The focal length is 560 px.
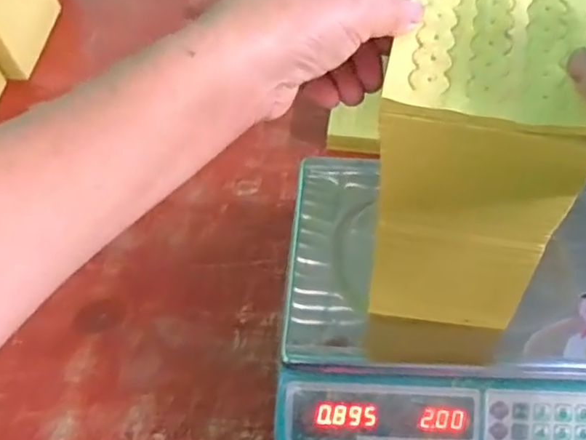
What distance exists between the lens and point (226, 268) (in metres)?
0.629

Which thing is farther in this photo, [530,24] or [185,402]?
[185,402]

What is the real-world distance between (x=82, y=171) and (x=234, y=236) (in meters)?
0.420

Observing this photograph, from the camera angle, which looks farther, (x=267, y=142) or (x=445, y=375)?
(x=267, y=142)

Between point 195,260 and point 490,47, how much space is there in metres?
0.406

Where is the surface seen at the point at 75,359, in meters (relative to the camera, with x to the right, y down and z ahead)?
(-0.208, 0.137, 0.565)

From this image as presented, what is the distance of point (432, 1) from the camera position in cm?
33.6

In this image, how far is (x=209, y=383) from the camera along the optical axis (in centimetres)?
54.6

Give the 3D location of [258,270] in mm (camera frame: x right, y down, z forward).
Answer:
(-36, 57, 631)

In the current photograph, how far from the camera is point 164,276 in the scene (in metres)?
0.612

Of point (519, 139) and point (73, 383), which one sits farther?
point (73, 383)

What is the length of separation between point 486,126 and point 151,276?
0.423 metres

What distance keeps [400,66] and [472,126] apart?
51 millimetres

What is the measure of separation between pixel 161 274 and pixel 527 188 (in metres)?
0.409

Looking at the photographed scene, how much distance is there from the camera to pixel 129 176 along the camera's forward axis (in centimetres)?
25.4

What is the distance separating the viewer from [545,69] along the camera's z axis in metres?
0.300

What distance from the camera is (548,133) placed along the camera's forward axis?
0.276 metres

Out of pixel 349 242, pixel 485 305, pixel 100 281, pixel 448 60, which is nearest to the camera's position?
pixel 448 60

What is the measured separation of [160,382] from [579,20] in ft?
1.515

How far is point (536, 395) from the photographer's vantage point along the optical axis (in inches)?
17.07

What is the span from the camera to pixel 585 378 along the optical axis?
42.2 cm

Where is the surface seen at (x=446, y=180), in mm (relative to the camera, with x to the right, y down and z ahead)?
(93, -24, 332)

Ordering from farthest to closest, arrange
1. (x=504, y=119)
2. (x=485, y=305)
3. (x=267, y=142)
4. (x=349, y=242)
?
(x=267, y=142)
(x=349, y=242)
(x=485, y=305)
(x=504, y=119)
